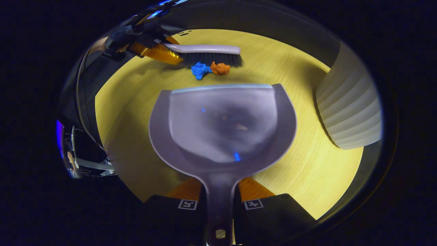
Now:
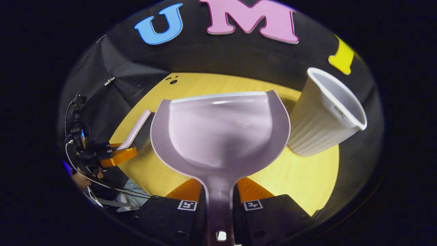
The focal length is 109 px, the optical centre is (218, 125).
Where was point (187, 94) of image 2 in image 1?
hidden
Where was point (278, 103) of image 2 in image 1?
moved
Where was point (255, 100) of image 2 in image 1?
moved
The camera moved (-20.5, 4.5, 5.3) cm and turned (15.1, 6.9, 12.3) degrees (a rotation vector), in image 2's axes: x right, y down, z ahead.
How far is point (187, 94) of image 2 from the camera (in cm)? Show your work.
Same point in image 1: hidden, so can't triangulate
Estimated depth ≈ 42.9 cm
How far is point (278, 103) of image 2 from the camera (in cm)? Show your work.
Same point in image 1: it moved, so can't triangulate
Estimated depth ≈ 15.0 cm
